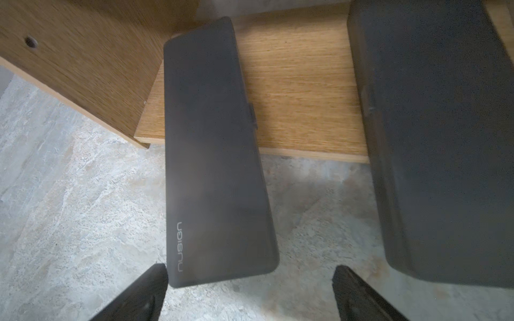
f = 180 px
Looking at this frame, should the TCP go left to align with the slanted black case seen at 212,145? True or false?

True.

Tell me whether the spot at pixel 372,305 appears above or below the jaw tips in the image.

The spot at pixel 372,305 appears below the jaw tips in the image.

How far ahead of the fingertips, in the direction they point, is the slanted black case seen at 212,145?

Around 6.3 centimeters to go.

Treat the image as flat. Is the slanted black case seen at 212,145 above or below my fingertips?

In the image, the slanted black case seen at 212,145 is above the fingertips.

